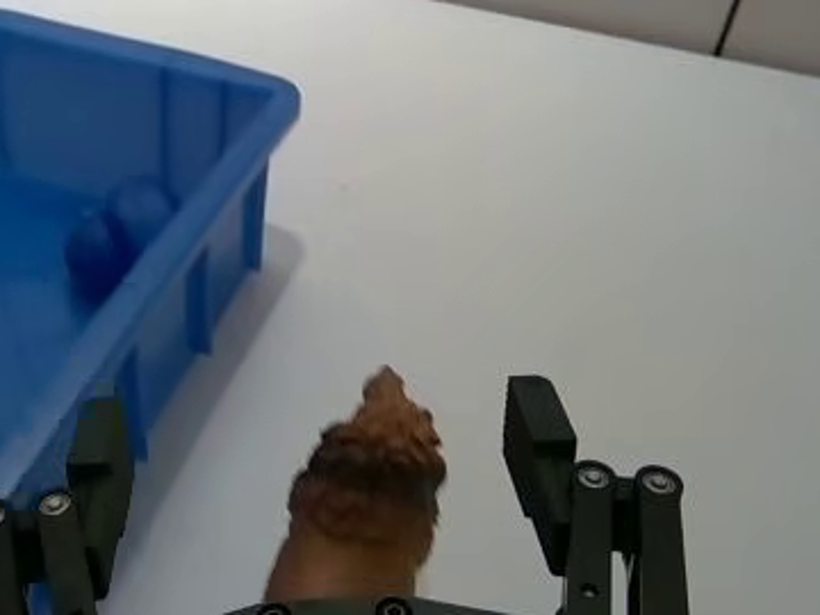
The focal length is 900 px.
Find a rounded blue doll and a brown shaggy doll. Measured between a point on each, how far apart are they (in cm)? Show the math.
Rounded blue doll: pixel (119, 233), depth ≈ 30.1 cm
Brown shaggy doll: pixel (365, 490), depth ≈ 19.7 cm
Difference in the image plane ≈ 9.0 cm
Depth difference = 30.1 − 19.7 = 10.4 cm
Total distance = √(difference in the image plane² + depth difference²) = √(9.0² + 10.4²) = 13.8 cm
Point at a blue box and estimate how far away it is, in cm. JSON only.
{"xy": [92, 44], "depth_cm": 33.0}
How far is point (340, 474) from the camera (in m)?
0.200
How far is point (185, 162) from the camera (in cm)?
34.5
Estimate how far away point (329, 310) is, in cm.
33.3
